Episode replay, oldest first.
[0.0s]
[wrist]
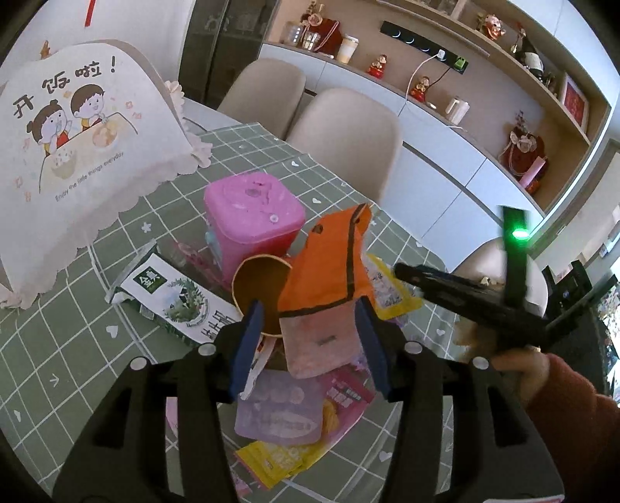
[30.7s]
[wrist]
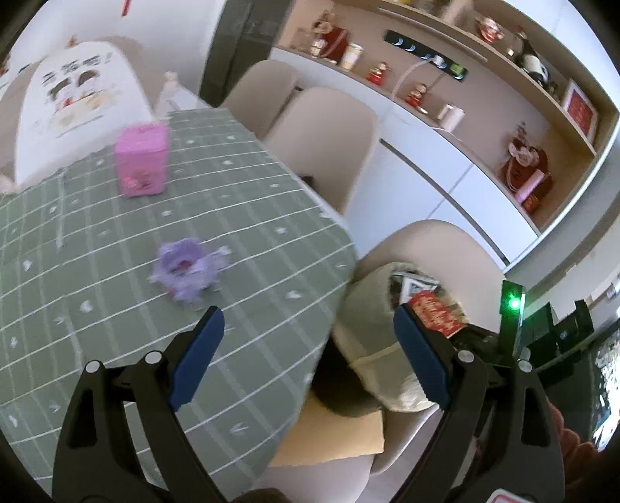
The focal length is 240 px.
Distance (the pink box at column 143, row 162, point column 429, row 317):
432 mm
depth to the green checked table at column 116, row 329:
184 mm
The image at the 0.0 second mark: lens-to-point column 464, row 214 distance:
927 mm
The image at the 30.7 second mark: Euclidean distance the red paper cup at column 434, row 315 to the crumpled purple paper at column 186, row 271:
305 mm
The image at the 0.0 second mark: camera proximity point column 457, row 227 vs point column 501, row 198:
point column 501, row 198
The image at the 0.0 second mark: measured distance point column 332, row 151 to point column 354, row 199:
523 mm
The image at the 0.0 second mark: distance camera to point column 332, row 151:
878 mm
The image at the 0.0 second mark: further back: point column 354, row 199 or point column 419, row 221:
point column 419, row 221
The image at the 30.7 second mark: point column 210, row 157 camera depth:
415 mm
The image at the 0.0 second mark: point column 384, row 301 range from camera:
231 mm
